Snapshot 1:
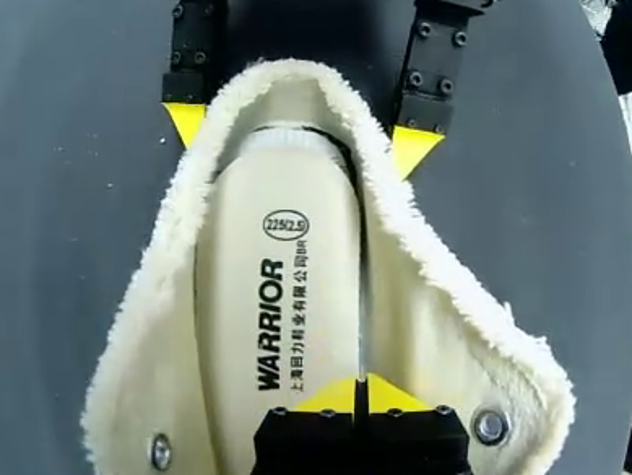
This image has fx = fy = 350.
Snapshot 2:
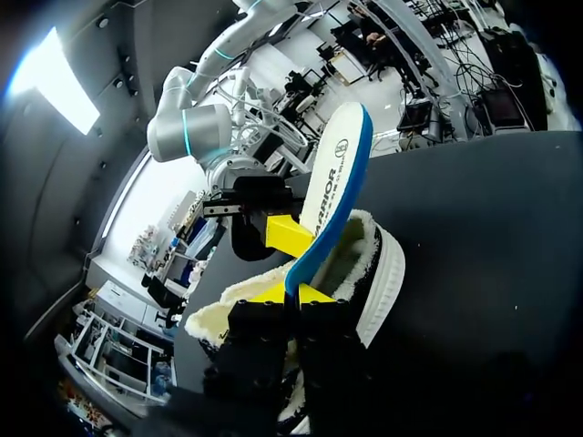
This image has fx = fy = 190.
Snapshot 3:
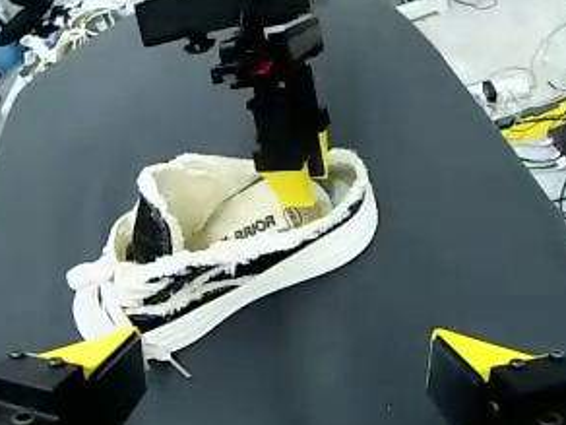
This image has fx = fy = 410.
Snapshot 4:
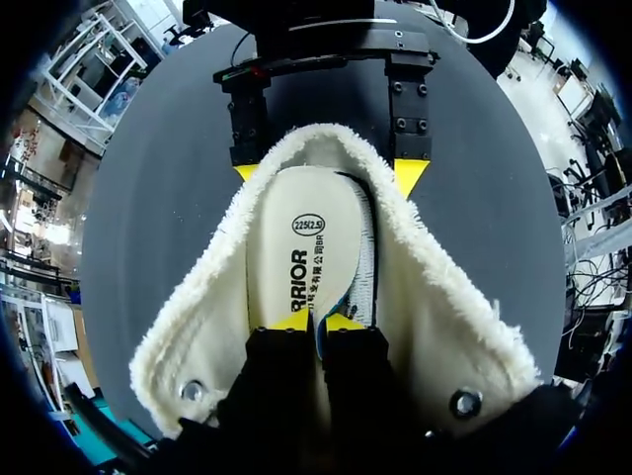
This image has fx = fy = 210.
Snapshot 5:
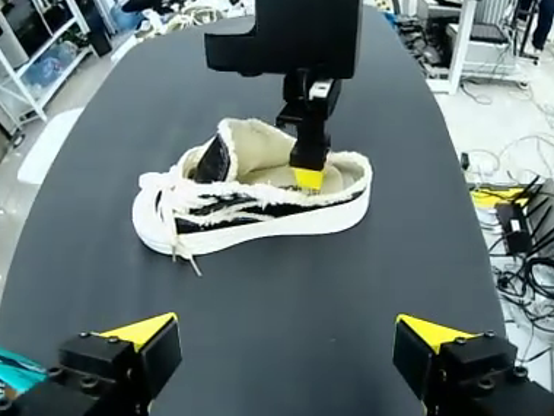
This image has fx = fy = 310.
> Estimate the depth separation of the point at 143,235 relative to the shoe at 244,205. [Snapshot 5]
About 43 mm.
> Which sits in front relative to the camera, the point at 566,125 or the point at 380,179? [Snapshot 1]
The point at 380,179.
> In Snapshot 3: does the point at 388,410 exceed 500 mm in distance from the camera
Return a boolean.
False
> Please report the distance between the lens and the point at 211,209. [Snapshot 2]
About 185 mm.
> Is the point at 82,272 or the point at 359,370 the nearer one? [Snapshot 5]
The point at 359,370.
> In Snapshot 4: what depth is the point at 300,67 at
About 96 mm.
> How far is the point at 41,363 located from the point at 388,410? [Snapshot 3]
About 220 mm.
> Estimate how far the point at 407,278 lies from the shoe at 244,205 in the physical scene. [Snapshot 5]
About 169 mm.
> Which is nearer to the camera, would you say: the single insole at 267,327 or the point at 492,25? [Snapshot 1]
The single insole at 267,327.
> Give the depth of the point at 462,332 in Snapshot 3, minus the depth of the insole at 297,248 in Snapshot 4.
150 mm.
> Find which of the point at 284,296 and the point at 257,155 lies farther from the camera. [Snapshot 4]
The point at 257,155.
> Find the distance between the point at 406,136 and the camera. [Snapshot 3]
About 334 mm.
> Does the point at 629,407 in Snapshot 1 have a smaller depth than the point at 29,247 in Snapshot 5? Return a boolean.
True
